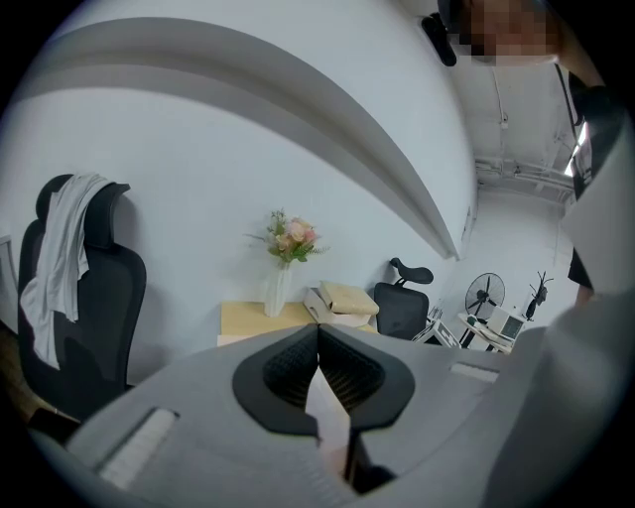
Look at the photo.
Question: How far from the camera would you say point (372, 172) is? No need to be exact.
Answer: 671 millimeters.

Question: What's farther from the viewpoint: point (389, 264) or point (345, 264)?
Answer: Point (389, 264).

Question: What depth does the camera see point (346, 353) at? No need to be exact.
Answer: 76 millimeters.

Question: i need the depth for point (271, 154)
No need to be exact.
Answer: 430 millimeters.

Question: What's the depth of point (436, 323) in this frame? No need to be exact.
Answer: 186 millimeters.

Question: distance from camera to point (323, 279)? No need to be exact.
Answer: 716 millimeters.

